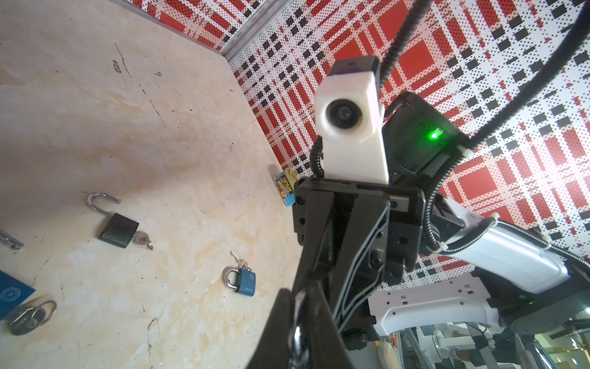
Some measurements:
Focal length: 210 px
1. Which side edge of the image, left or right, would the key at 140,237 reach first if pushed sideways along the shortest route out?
Left
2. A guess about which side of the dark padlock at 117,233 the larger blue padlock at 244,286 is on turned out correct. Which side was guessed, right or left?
Right
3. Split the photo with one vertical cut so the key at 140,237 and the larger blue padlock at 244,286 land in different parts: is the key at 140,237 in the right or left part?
Left
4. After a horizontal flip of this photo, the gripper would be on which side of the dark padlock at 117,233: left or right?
Left
